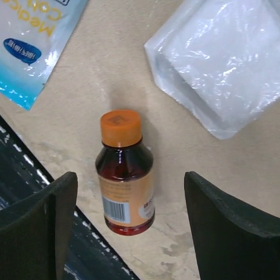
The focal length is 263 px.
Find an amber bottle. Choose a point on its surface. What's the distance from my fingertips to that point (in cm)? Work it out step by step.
Where the fingertips would meet: pixel (130, 176), depth ≈ 15.0 cm
Amber bottle: pixel (125, 175), depth ≈ 18.5 cm
Forward = object depth − fingertip depth = 18.5 − 15.0 = 3.5 cm
Right of the fingertips ≈ -0.4 cm
Down from the fingertips ≈ 0.3 cm
Distance = √(forward² + right² + down²) = √(3.5² + (-0.4)² + 0.3²) = 3.5 cm
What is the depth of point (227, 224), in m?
0.083
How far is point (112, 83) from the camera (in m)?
0.194
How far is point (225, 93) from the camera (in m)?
0.173
